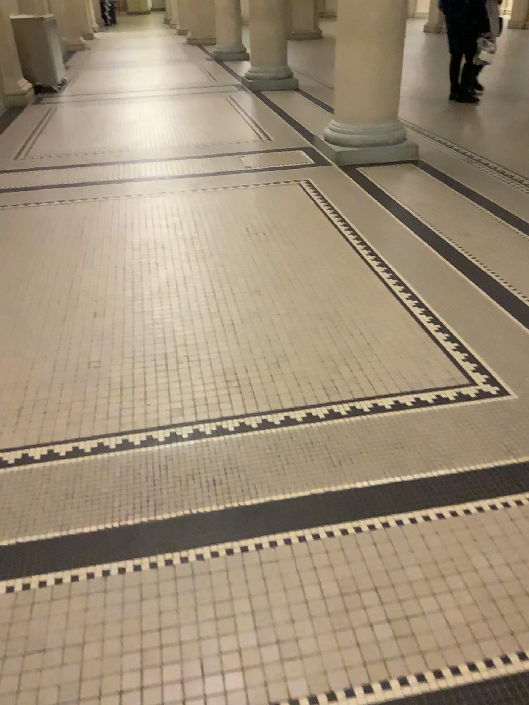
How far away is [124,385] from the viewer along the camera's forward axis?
2.24 metres

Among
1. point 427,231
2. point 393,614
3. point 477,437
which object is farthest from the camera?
point 427,231

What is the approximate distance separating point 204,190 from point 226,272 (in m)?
1.51

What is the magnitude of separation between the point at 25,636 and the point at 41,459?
2.05 ft

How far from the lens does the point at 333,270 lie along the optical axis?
308 cm

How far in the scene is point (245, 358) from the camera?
2.38 m

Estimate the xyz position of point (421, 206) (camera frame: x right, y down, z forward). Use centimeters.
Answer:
(107, -93, 393)

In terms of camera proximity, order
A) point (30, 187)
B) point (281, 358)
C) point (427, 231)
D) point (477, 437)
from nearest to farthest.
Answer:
point (477, 437) < point (281, 358) < point (427, 231) < point (30, 187)

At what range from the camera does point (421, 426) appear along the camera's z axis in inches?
77.9

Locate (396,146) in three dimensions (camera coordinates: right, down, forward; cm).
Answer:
(113, -168, 492)

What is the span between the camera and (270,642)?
1.34 m

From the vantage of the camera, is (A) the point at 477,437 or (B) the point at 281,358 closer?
(A) the point at 477,437

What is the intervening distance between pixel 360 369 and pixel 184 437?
75 cm

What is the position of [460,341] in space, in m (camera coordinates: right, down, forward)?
(0.82, -0.01, 2.42)

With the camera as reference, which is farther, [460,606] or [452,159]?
[452,159]

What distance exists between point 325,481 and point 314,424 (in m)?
0.28

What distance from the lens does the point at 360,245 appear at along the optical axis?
3.36 meters

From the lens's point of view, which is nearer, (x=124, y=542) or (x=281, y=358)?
(x=124, y=542)

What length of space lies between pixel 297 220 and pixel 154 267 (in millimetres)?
1056

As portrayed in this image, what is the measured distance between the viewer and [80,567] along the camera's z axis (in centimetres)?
152

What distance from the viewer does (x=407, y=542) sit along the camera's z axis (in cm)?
156

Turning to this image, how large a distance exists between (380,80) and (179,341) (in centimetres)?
327

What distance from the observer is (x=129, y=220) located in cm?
386
